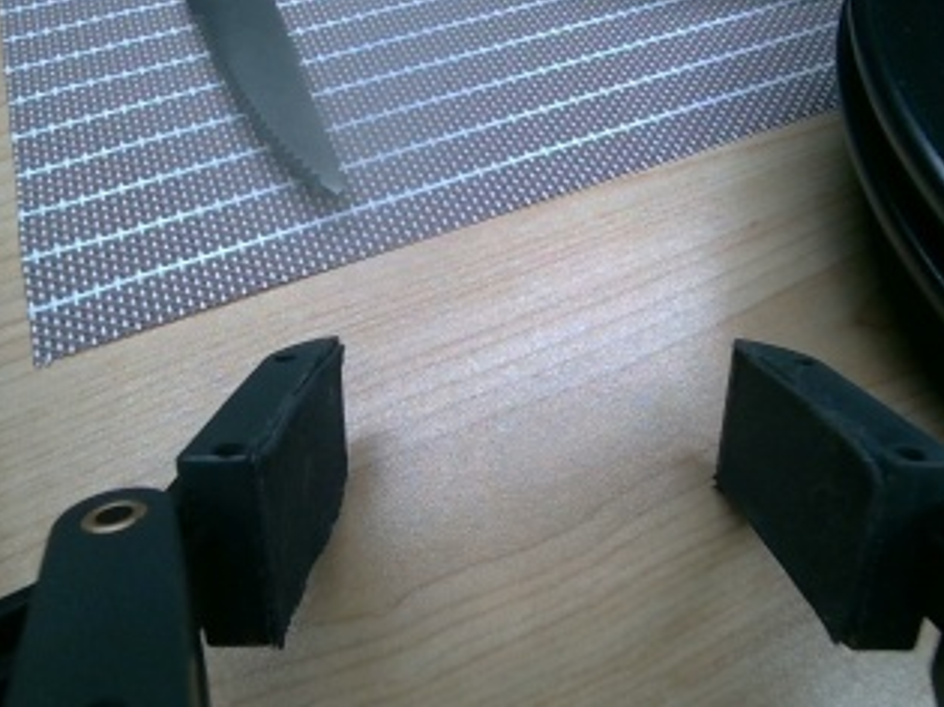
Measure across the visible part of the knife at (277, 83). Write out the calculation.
Actual size ≈ 1.6 cm
Edge pixels: (239, 101), (302, 72)
Size in pixels = √((302 − 239)² + (101 − 72)²) = 69 px
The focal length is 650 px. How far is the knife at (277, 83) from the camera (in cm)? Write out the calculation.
Distance from the camera = focal length × actual size / size in pixels = 650 × 1.6 / 69 = 15.1 cm
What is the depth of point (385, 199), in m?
0.136
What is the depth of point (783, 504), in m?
0.079
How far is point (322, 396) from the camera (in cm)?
8.4
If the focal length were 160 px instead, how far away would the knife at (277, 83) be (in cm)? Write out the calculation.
Distance from the camera = focal length × actual size / size in pixels = 160 × 1.6 / 69 = 3.7 cm
